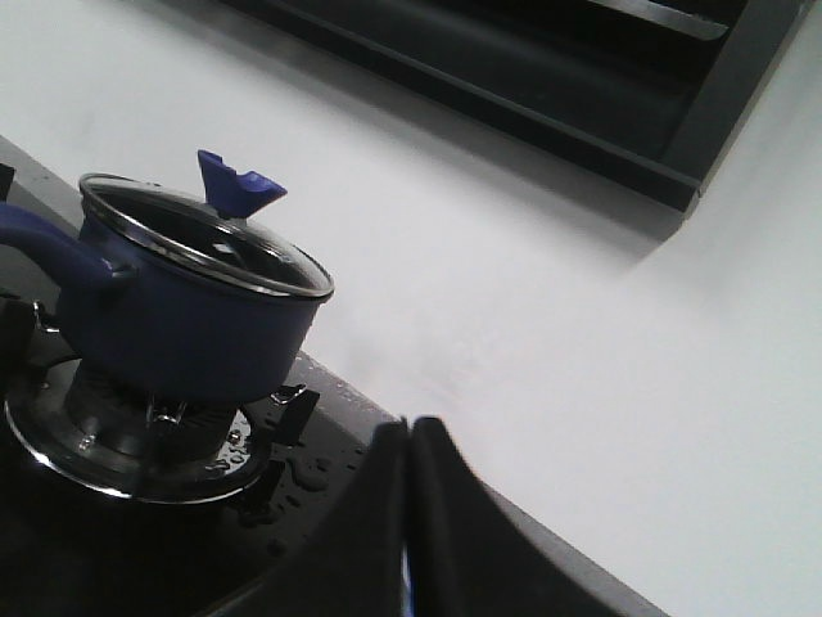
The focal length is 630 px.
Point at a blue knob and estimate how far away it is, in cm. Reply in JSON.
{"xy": [238, 183], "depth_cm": 41.2}
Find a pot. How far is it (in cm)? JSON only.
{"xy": [185, 320], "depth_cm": 36.8}
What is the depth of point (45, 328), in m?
0.473
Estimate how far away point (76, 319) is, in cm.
39.0
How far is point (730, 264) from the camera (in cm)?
53.9
